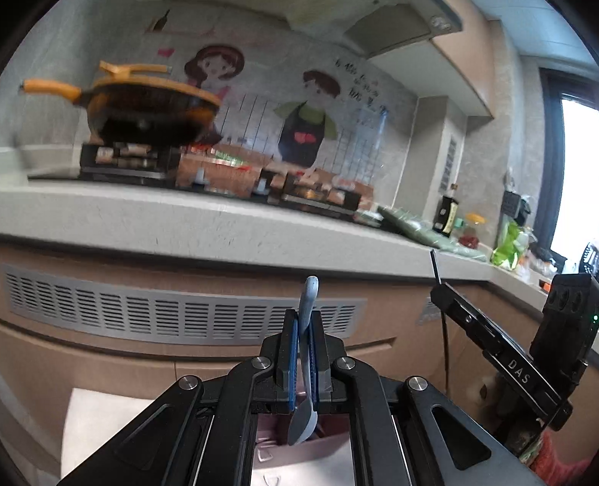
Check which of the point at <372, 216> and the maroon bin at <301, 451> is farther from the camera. the point at <372, 216>
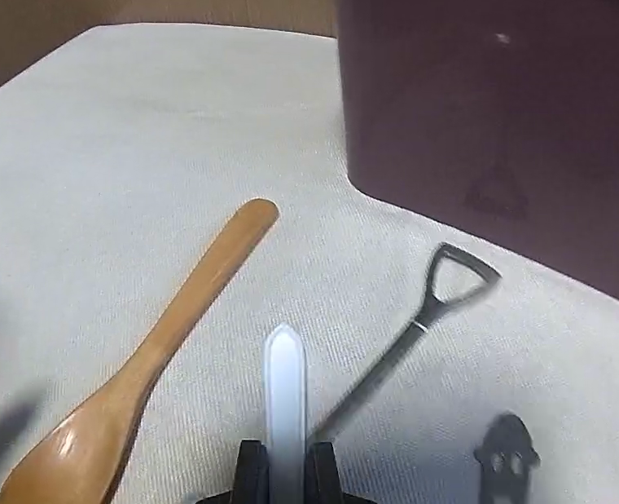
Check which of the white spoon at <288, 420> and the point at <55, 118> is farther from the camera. the point at <55, 118>
